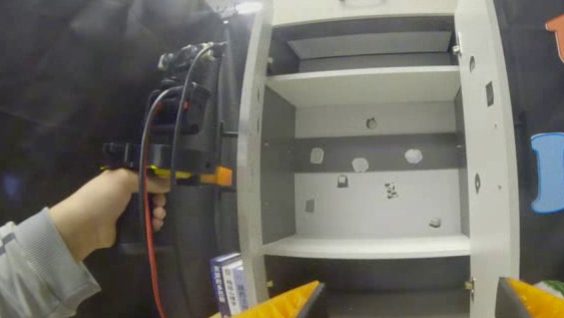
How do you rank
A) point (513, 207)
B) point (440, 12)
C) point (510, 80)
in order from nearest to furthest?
point (513, 207)
point (440, 12)
point (510, 80)

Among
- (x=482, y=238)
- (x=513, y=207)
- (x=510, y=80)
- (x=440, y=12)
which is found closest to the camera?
(x=513, y=207)

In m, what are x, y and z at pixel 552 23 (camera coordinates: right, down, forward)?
(0.953, -0.608, 0.781)

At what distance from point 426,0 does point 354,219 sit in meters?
0.75

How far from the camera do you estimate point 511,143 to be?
35.1 centimetres

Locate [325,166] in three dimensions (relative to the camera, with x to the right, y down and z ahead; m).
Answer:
(0.136, 0.025, 1.007)

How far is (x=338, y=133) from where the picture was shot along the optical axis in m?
1.00

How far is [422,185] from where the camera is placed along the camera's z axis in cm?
89.0

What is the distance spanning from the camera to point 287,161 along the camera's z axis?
98.1cm

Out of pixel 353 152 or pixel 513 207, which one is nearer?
pixel 513 207

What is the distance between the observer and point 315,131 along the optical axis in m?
1.03

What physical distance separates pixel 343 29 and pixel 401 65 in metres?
0.25

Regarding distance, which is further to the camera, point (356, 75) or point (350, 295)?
point (350, 295)

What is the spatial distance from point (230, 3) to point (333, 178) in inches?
40.82

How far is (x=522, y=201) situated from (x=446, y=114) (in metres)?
0.43

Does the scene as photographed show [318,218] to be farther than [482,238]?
Yes

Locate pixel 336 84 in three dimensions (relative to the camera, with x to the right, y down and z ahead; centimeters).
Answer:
(13.1, -21.4, 79.2)

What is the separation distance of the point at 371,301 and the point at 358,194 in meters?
0.39

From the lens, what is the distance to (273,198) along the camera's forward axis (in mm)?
875

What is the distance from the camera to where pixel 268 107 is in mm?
856

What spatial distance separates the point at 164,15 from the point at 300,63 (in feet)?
1.68

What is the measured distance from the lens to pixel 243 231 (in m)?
0.58

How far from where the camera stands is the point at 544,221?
0.78 metres
